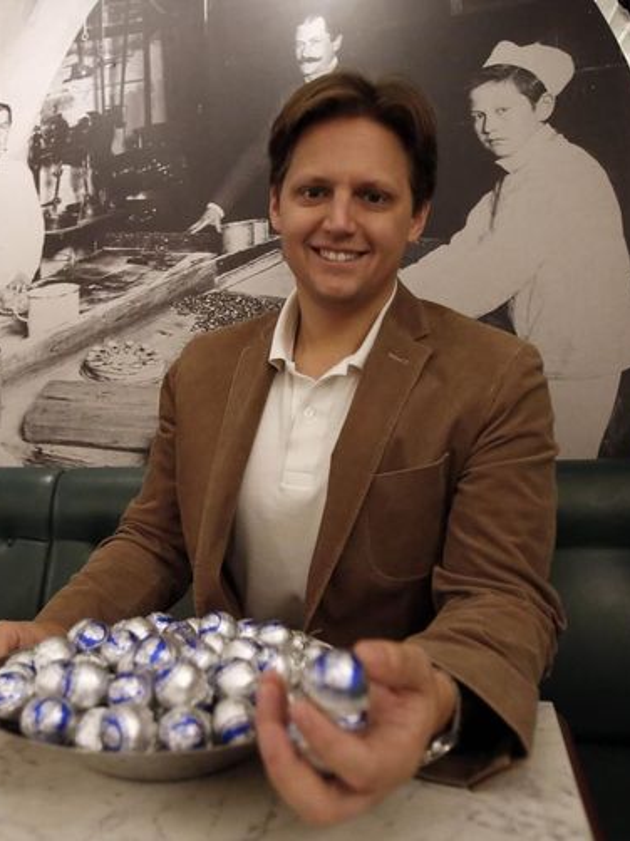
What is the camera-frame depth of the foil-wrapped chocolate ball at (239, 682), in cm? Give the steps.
Opposite edges: (214, 679), (258, 679)
Actual size across the line of sight: about 3.7 cm
Size in pixels = 258 - 214 = 44 px
Focal length: about 730 px
Distance = focal length * actual size / size in pixels = 730 * 3.7 / 44 = 61.4 cm
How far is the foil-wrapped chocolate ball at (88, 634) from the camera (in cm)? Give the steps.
Opposite edges: (67, 635), (107, 635)
Actual size across the line of sight: about 4.1 cm
Size in pixels = 107 - 67 = 40 px
Distance = focal length * actual size / size in pixels = 730 * 4.1 / 40 = 74.8 cm
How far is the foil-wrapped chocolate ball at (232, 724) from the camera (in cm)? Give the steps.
Opposite edges: (229, 698), (229, 744)
Actual size across the line of sight: about 3.7 cm
Size in pixels = 744 - 698 = 46 px
Distance = focal length * actual size / size in pixels = 730 * 3.7 / 46 = 58.7 cm
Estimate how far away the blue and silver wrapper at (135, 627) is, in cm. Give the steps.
Opposite edges: (112, 635), (152, 625)
Actual size across the line of sight: about 4.2 cm
Size in pixels = sqrt((152 - 112)^2 + (635 - 625)^2) = 41 px
Distance = focal length * actual size / size in pixels = 730 * 4.2 / 41 = 74.8 cm
